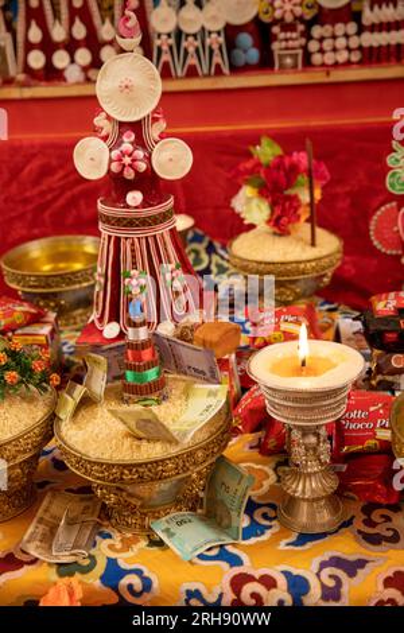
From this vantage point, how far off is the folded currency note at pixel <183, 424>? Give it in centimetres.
The camera is 121.5 cm from the folded currency note at pixel <183, 424>.
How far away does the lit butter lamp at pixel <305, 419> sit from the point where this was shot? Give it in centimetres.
Around 116.5 cm.
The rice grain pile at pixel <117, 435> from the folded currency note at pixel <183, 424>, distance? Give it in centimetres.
About 7.2 cm, straight-line.
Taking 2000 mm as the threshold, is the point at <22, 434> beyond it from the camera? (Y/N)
N
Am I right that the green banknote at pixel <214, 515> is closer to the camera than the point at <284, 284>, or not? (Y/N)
Y
